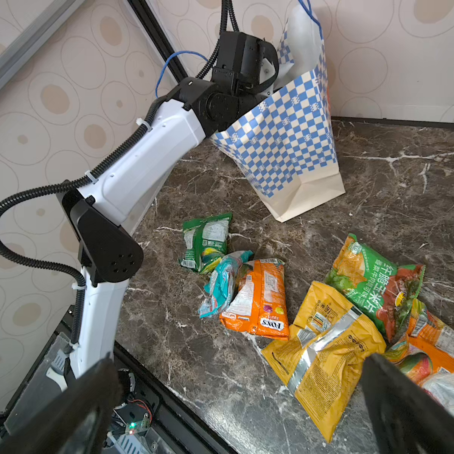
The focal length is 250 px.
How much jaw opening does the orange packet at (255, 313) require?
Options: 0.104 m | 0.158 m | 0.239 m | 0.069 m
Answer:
0.104 m
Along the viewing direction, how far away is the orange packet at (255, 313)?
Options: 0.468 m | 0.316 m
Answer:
0.468 m
